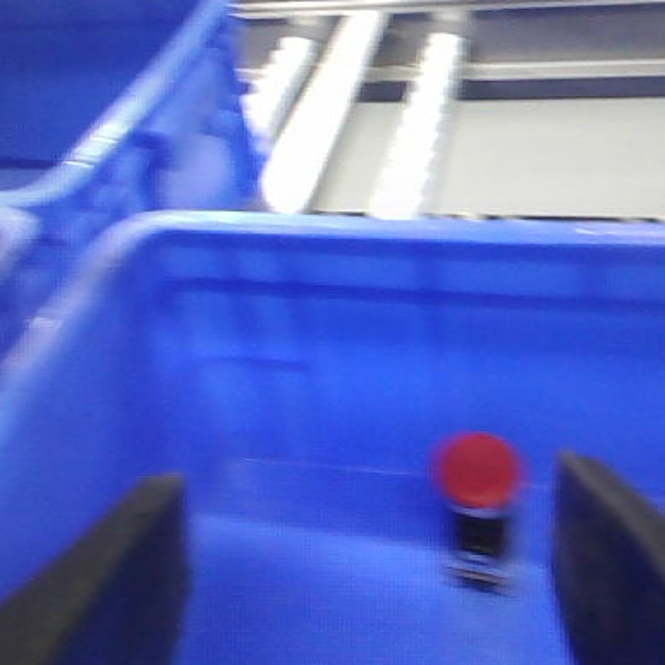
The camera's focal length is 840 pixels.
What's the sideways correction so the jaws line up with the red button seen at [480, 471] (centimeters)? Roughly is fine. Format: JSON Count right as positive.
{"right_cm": 5}
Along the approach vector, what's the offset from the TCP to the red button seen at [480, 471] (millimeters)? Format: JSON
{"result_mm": 221}
